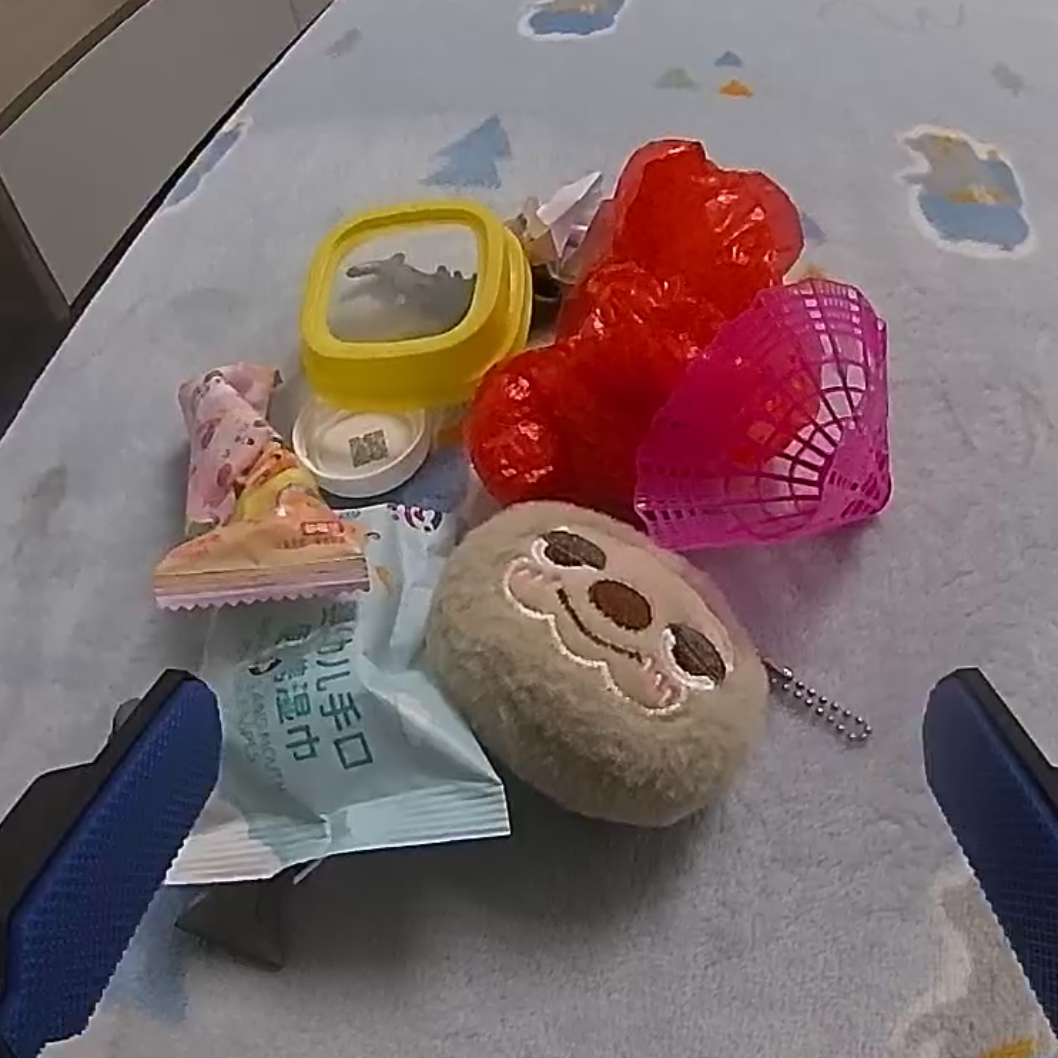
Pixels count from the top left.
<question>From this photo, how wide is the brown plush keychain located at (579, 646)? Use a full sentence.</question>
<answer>The physical width of the brown plush keychain located at (579, 646) comes out to 7.0cm.</answer>
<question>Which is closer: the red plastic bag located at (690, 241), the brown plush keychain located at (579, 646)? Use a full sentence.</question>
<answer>Between the red plastic bag located at (690, 241) and the brown plush keychain located at (579, 646), the lens is nearest to the brown plush keychain.</answer>
